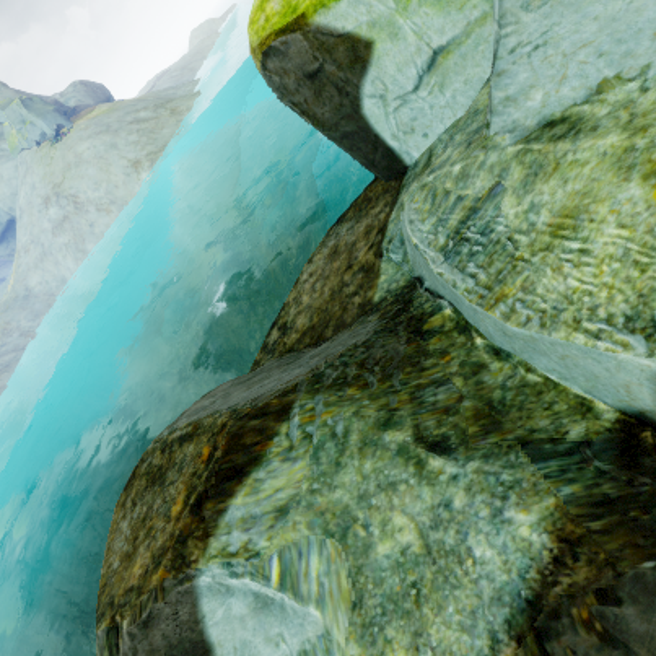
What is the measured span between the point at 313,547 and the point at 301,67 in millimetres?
3214

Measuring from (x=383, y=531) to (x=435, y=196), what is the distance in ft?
4.96

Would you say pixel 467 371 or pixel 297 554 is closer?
pixel 297 554

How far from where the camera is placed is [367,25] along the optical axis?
3350 mm

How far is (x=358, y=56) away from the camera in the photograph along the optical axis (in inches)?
137

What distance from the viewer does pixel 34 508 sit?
24.2 metres

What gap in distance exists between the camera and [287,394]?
2.22m

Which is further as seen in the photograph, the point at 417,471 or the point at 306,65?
the point at 306,65

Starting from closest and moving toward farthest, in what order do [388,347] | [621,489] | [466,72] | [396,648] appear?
[621,489]
[396,648]
[388,347]
[466,72]

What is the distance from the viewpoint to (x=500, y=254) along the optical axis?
185 centimetres

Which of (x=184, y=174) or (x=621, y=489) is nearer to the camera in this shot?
(x=621, y=489)

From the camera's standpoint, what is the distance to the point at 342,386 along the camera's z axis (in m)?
2.12

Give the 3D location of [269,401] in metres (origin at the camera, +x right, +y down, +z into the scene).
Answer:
(-0.25, 0.32, 2.23)

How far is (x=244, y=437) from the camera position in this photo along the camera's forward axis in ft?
7.02

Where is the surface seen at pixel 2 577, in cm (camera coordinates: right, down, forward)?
(-1416, 1089, 2205)

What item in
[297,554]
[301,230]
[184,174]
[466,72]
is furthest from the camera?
[184,174]

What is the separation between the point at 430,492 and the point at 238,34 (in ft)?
267

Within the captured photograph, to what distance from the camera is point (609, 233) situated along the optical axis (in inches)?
57.2

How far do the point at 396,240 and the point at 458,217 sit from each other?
1.17 meters

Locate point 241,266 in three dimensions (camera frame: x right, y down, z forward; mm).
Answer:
(-4556, -3162, 27828)

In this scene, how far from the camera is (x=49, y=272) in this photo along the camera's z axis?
41094 millimetres

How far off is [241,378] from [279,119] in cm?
2506

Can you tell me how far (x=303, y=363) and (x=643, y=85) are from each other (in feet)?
5.78
